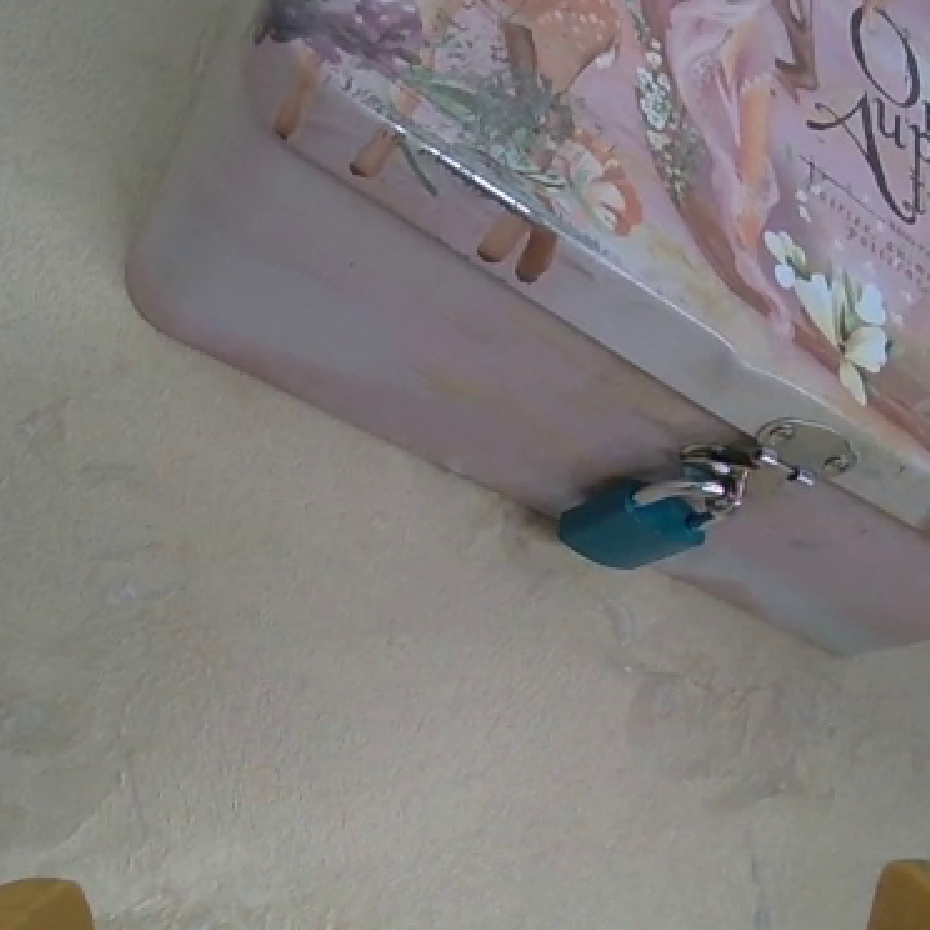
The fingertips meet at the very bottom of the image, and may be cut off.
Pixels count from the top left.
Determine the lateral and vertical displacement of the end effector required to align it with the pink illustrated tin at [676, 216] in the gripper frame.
Aligning the claw with the pink illustrated tin at [676, 216] in the gripper frame takes 35 mm right and 51 mm up.
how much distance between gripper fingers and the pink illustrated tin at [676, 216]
The pink illustrated tin at [676, 216] is 126 mm away.
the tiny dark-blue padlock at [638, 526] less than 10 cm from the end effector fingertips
no
